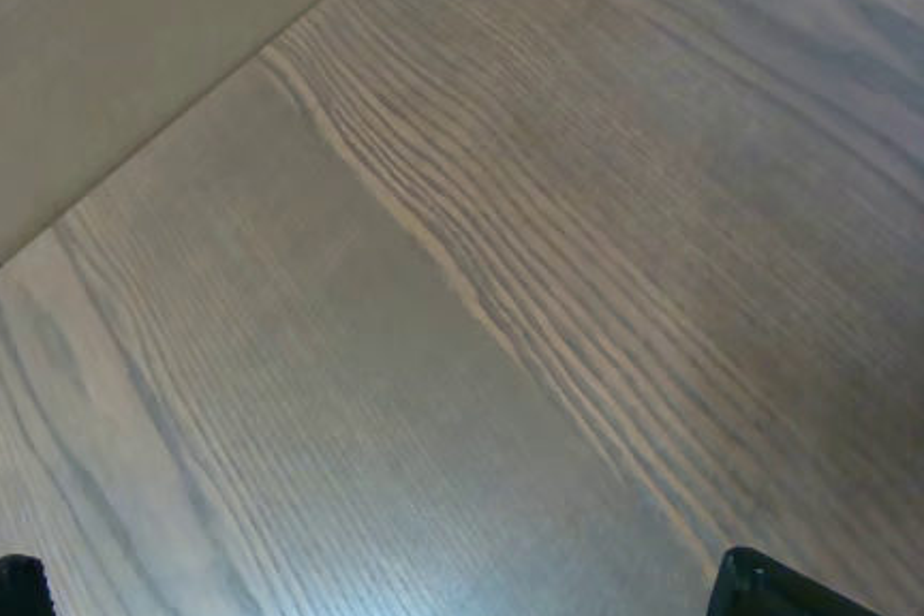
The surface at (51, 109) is 6.7 cm above the work surface.
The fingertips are 26.9 cm off the work surface.
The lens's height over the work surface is 36.5 cm.
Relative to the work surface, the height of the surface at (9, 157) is 6.1 cm.
